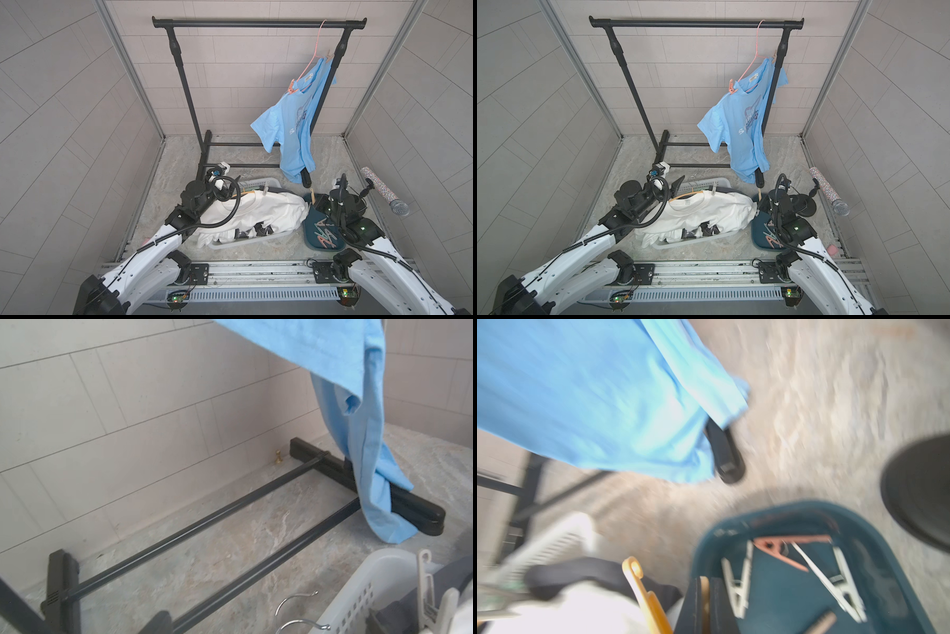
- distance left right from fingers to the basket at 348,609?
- Right by 7.8 centimeters
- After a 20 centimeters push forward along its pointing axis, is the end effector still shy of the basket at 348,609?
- No
